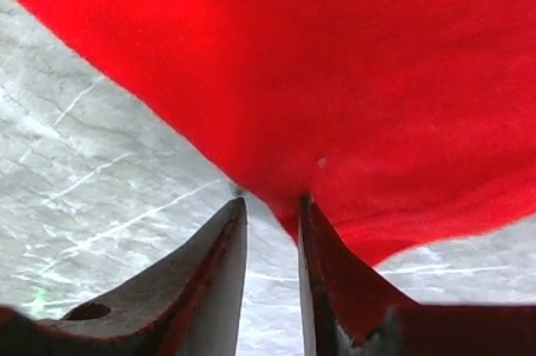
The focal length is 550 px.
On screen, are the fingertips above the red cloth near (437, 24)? No.
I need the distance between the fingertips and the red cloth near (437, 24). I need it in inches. 2.8 inches.
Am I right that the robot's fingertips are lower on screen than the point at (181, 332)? No.
